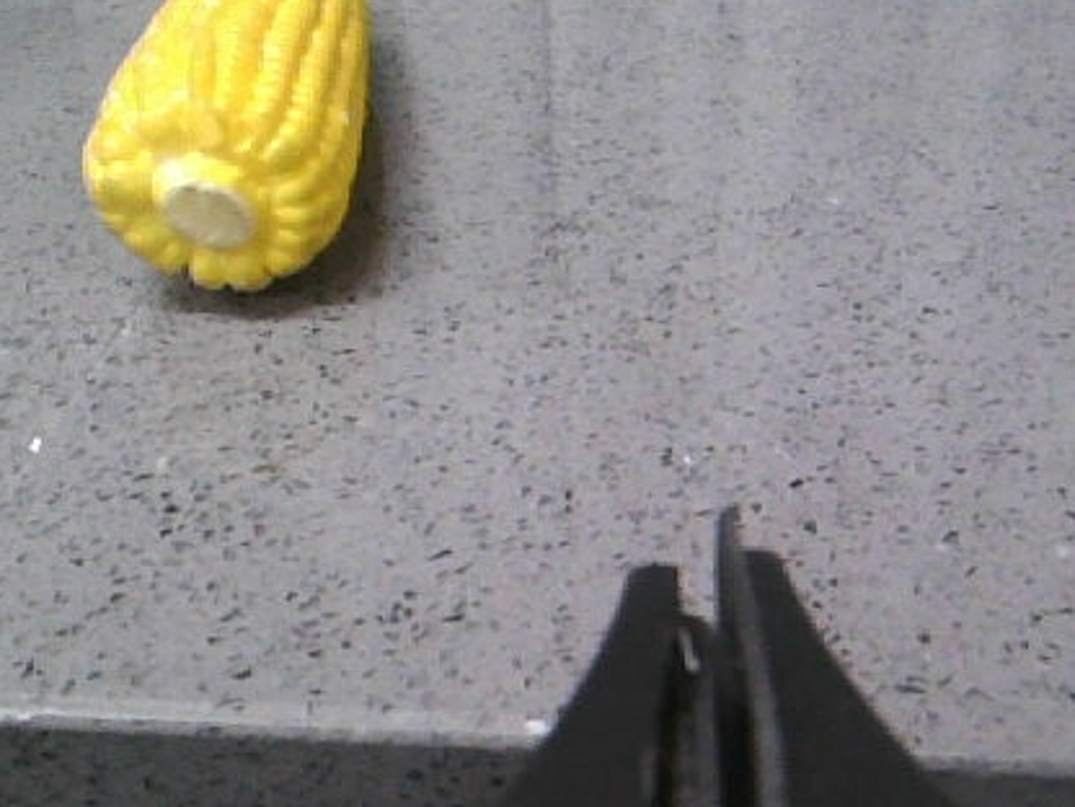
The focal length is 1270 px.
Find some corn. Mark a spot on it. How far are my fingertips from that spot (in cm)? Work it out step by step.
Where the fingertips would meet: pixel (717, 658), depth ≈ 11.7 cm
Corn: pixel (236, 104), depth ≈ 25.1 cm
Ahead = object depth − fingertip depth = 25.1 − 11.7 = 13.4 cm
Right of the fingertips ≈ -9.1 cm
Down from the fingertips ≈ -7.2 cm
Distance = √(ahead² + right² + down²) = √(13.4² + (-9.1)² + (-7.2)²) = 17.7 cm
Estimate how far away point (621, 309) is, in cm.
27.5
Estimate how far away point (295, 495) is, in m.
0.221
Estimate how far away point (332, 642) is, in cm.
19.3
